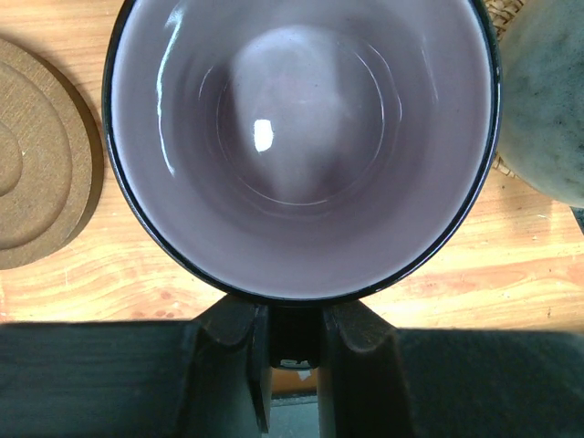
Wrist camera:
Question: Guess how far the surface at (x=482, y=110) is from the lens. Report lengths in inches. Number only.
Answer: 3.5

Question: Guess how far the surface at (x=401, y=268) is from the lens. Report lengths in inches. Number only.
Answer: 3.5

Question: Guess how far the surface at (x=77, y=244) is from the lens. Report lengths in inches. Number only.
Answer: 7.1

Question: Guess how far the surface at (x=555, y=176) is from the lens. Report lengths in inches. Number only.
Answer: 4.8

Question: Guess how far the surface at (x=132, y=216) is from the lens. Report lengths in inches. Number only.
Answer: 7.1

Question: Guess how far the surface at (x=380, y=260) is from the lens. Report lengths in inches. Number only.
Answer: 3.7

